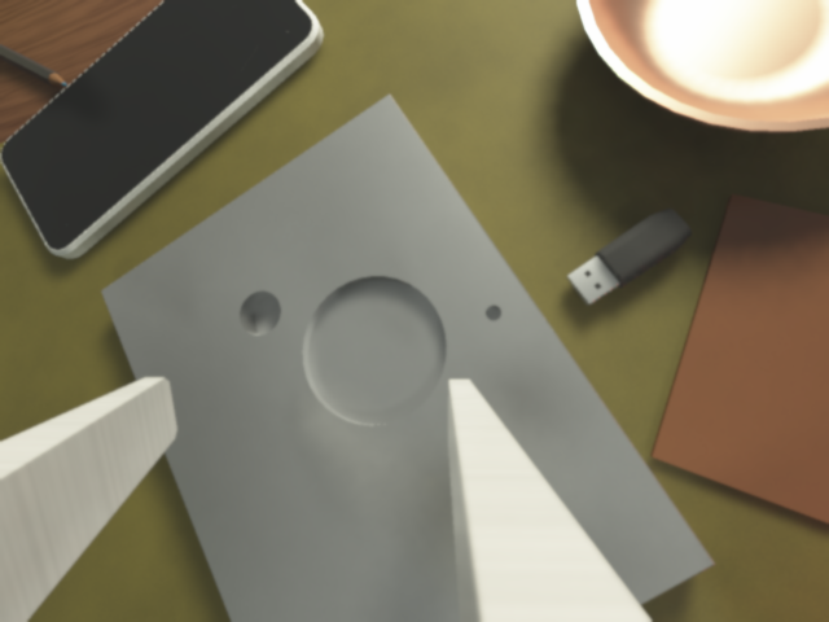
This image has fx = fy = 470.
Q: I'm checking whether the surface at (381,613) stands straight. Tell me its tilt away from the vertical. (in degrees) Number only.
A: 90
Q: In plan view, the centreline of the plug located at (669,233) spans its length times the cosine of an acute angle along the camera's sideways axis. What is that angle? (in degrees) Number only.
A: 33
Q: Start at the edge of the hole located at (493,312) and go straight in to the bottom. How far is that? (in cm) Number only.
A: 0.4
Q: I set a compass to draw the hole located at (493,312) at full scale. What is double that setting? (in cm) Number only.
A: 0.5
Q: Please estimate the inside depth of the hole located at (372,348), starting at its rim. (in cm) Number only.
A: 0.5
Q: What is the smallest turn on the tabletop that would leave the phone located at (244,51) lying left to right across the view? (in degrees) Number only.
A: 38
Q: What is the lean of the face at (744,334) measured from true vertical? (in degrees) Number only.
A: 90
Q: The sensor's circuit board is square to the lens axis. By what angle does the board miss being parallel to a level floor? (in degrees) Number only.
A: 16
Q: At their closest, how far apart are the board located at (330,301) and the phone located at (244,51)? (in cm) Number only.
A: 3.2
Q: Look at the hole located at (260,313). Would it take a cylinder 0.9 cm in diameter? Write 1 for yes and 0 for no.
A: 1
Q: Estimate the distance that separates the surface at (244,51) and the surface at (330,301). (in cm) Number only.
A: 12.2
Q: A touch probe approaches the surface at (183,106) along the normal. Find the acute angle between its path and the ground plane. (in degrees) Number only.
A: 90
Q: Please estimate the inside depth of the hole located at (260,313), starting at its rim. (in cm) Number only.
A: 1.0
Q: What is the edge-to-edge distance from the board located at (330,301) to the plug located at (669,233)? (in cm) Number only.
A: 1.5
